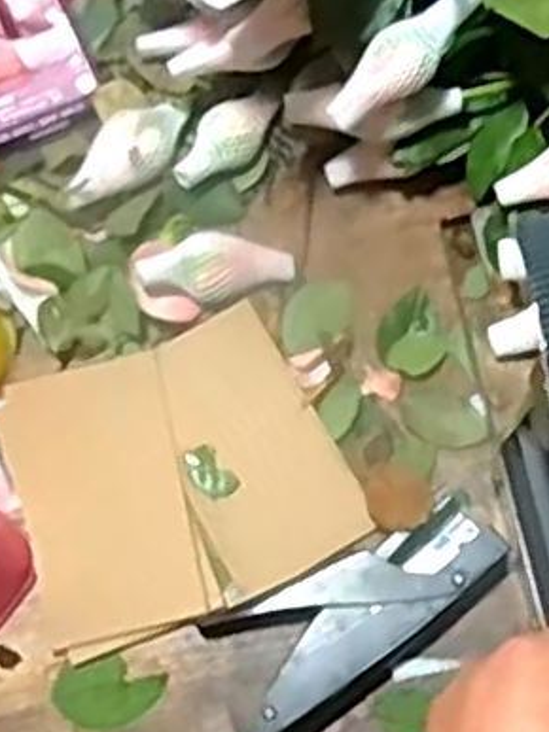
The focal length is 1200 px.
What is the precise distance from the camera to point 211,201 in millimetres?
655

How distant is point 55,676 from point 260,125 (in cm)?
30.5

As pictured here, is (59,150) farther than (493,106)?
Yes

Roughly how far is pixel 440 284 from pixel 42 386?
8.45 inches

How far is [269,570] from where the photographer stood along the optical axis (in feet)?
1.95

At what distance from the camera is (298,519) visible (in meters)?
0.60

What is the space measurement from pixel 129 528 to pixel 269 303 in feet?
0.45

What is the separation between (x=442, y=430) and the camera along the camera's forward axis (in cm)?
61.2

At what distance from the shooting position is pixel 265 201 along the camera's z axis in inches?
26.04

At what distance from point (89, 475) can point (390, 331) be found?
0.17m

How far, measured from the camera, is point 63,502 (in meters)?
0.61

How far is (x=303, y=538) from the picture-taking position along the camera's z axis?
597 mm

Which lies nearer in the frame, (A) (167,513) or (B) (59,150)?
(A) (167,513)

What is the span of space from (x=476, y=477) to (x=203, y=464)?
139 mm

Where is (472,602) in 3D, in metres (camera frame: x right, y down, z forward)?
(0.097, 0.116, 0.577)

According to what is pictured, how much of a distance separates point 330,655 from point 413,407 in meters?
0.14

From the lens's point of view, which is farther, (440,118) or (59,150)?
(59,150)

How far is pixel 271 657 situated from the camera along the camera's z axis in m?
0.59

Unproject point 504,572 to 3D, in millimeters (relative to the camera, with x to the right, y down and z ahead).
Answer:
(114, 102, 580)

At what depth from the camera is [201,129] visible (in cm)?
64.8

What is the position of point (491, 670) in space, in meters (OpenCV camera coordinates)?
(0.074, 0.104, 0.401)
